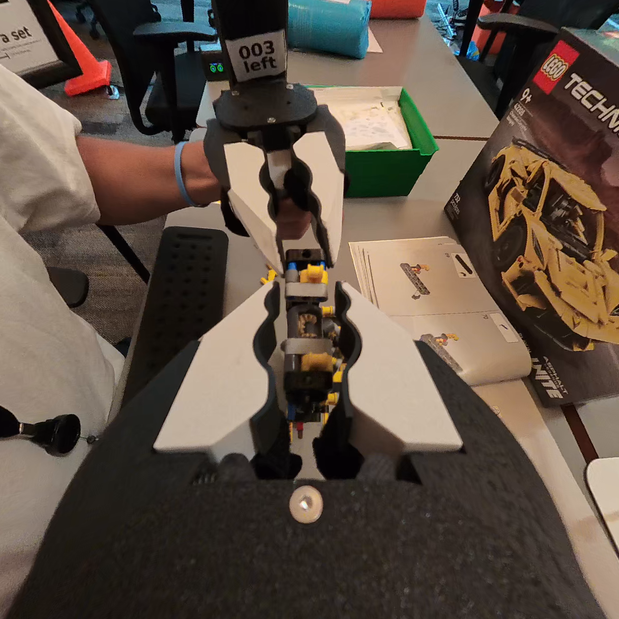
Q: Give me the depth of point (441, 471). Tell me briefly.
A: Somewhere near 57 mm.
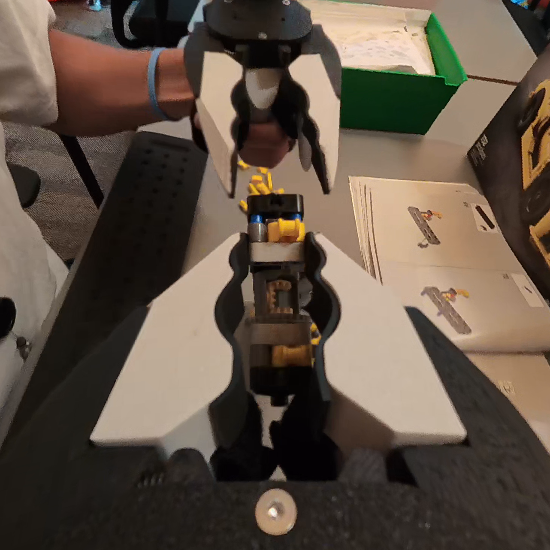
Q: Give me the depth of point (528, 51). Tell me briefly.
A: Somewhere near 773 mm.
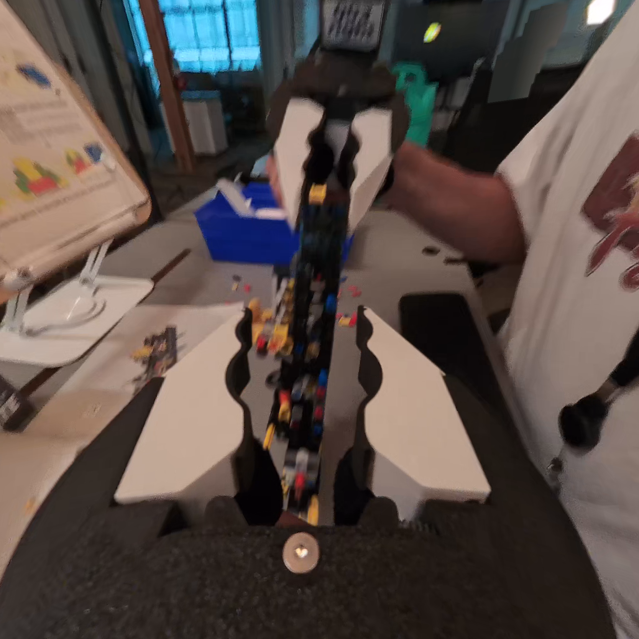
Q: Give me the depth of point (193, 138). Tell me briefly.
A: Somewhere near 4780 mm.
